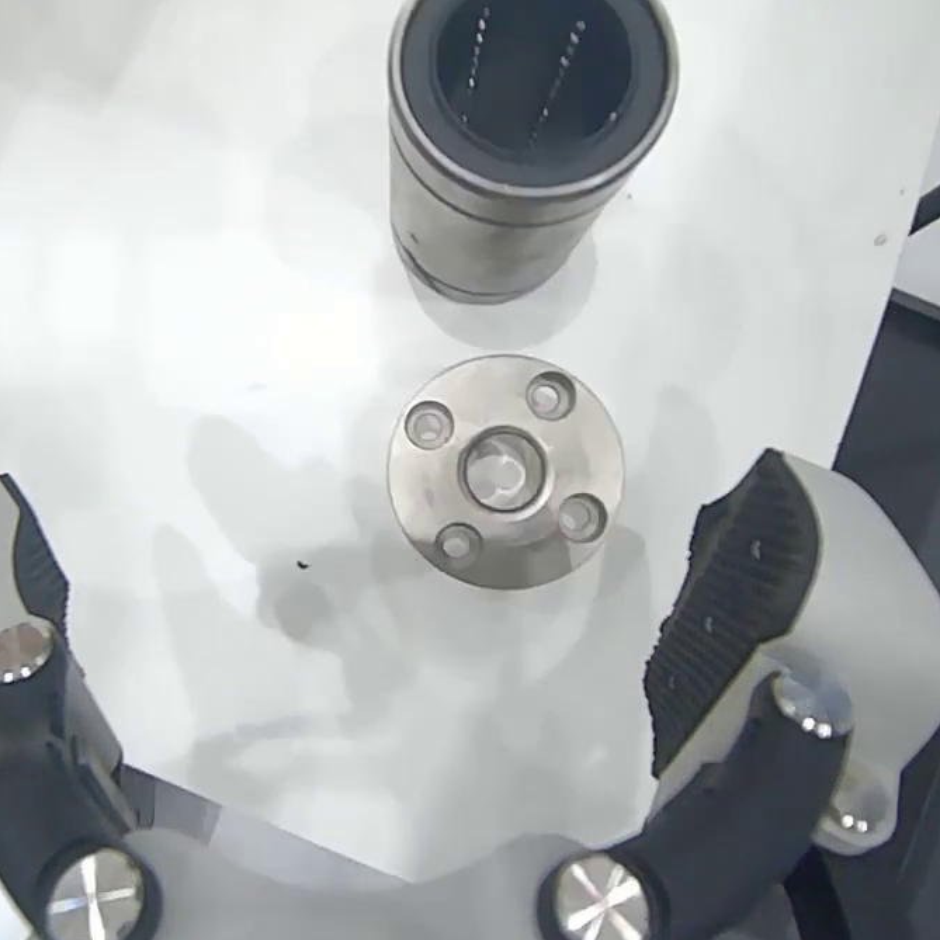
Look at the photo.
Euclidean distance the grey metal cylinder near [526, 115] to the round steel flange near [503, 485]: 8.9 cm.
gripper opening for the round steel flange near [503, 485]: 6.0 cm.
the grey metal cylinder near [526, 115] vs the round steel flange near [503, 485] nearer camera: The grey metal cylinder.
